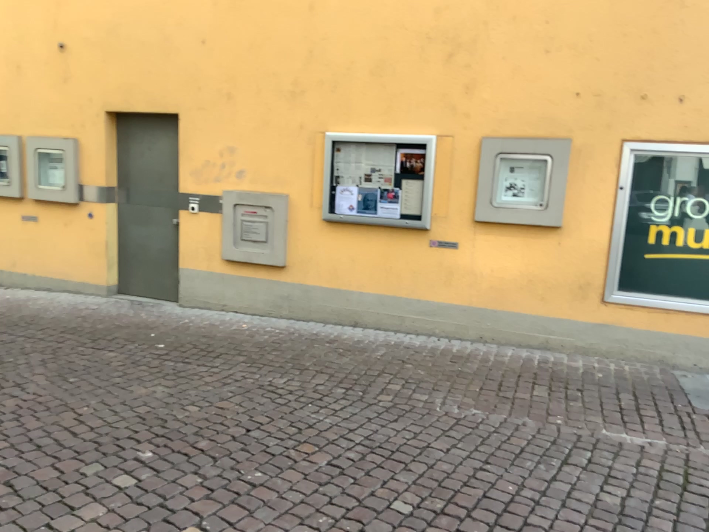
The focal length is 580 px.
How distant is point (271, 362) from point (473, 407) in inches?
67.9

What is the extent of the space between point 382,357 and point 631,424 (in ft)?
6.55

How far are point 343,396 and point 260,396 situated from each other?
56cm

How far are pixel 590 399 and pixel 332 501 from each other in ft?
7.30

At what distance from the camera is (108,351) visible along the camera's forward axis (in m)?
4.91

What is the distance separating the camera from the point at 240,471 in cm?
285

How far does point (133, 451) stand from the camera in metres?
2.98

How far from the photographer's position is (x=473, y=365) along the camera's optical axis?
15.5ft

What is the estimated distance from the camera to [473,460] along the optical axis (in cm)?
310

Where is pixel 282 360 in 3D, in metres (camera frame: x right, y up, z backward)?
(-0.55, -0.78, -4.87)

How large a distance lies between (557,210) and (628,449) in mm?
2235

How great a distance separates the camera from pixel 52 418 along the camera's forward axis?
3.34 m

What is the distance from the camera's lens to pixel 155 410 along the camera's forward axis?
3.57 m

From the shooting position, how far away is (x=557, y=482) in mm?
2898

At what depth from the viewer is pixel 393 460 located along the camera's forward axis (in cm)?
306

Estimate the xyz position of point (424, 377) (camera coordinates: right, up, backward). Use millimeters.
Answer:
(571, -842, -4449)

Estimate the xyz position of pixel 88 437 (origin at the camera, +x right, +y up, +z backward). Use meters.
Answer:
(-1.38, -0.91, -3.10)
